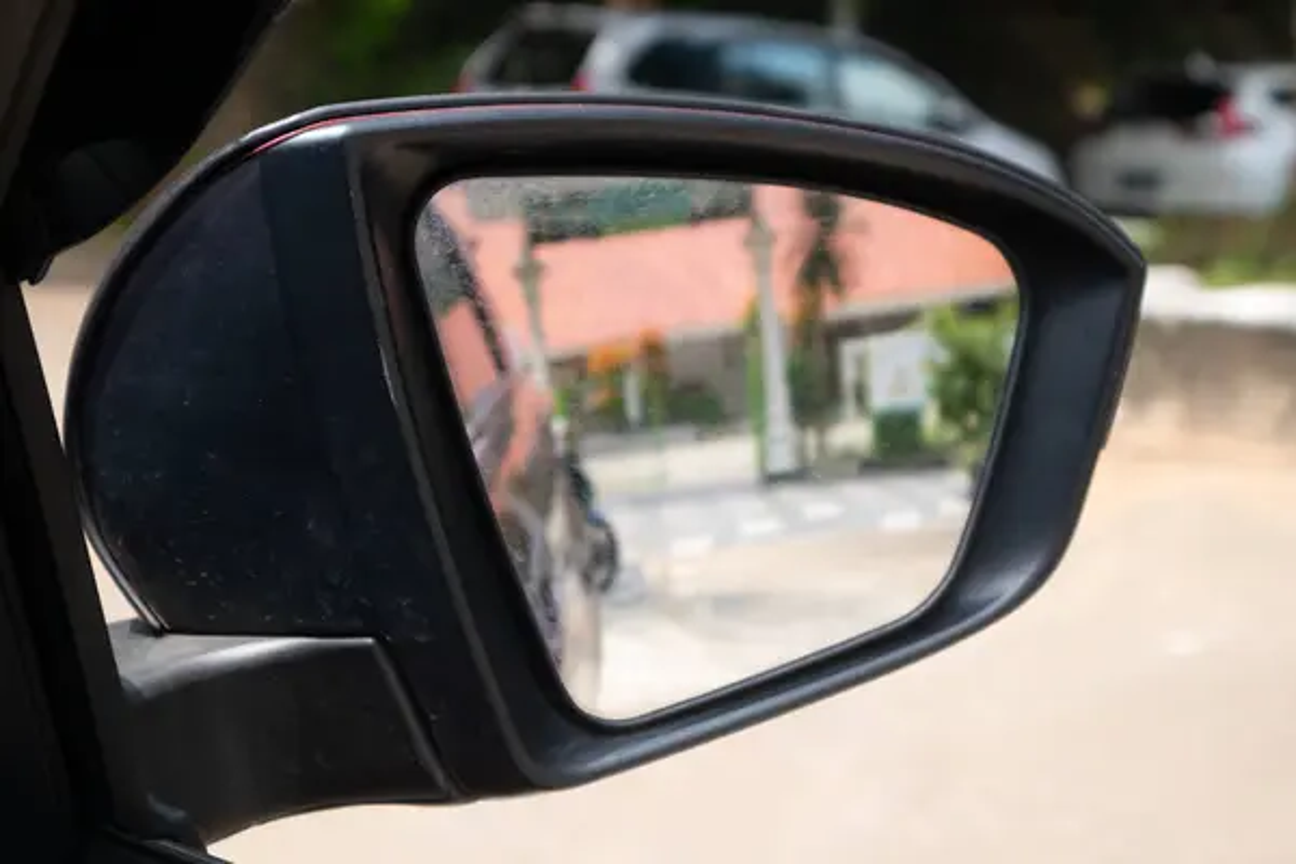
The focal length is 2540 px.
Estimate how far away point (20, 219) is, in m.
0.46
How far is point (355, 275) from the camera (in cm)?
47.7
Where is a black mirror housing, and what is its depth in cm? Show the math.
Location: (411, 467)
Opposite edges: (91, 519), (1137, 312)
Size in pixels = √((1137 − 91)² + (519 − 312)²) = 1066 px
True size ≈ 20.9 cm
Depth = focal length × true size / size in pixels = 2540 × 20.9 / 1066 = 49.8 cm
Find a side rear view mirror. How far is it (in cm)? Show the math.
Location: (446, 476)
Opposite edges: (91, 536), (1137, 303)
Size in pixels = √((1137 − 91)² + (536 − 303)²) = 1072 px
True size ≈ 22.0 cm
Depth = focal length × true size / size in pixels = 2540 × 22.0 / 1072 = 52.1 cm
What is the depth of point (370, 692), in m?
0.50
